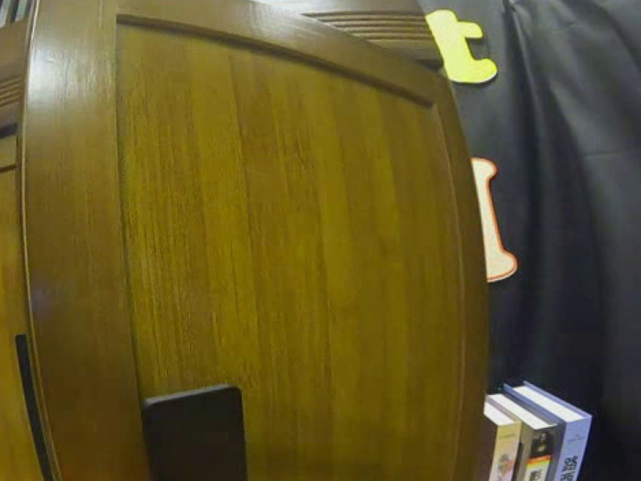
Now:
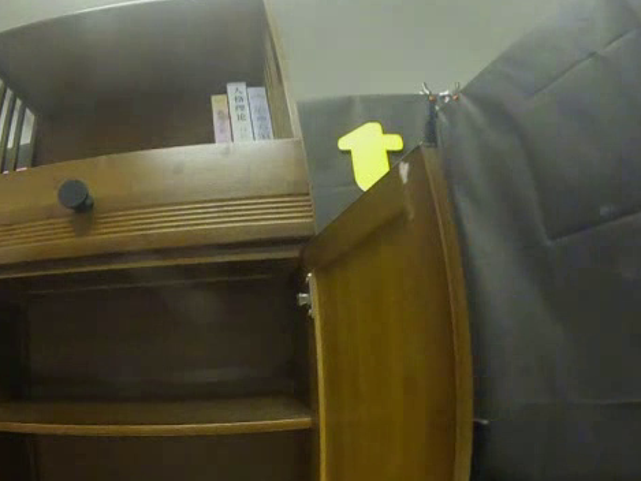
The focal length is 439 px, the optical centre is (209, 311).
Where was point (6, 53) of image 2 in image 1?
out of view
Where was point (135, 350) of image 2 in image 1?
hidden
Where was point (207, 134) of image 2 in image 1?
out of view
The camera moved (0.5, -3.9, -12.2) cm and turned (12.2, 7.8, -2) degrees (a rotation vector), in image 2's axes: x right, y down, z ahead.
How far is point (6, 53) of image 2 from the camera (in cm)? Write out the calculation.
In image 1: out of view, so can't triangulate
Depth by eye ~ 57.9 cm
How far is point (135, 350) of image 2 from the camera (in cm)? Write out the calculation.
In image 1: hidden, so can't triangulate
Depth by eye ~ 74.6 cm
